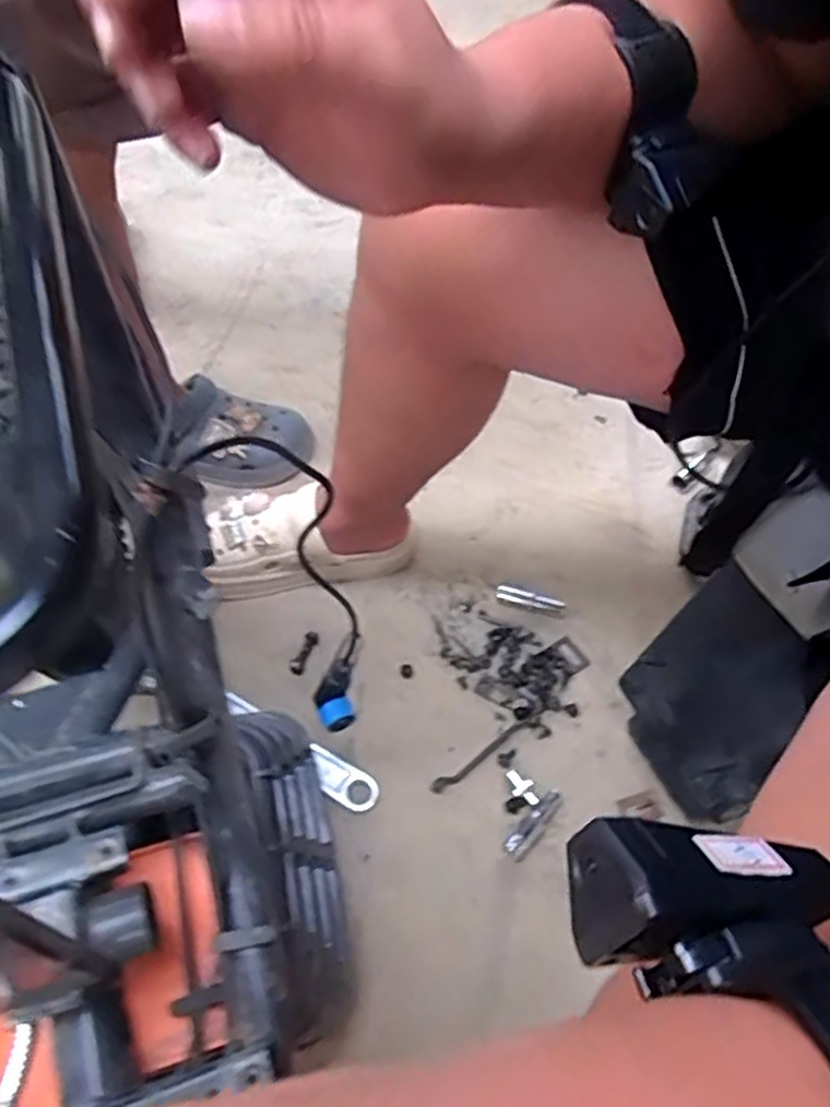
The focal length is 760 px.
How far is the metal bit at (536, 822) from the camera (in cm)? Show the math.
Endpoints: (558, 793), (508, 856)
Physical span ≈ 7.9 cm
Span in pixels = √((558 − 508)² + (856 − 793)²) = 80 px
Distance = focal length × physical span / span in pixels = 760 × 7.9 / 80 = 75.0 cm
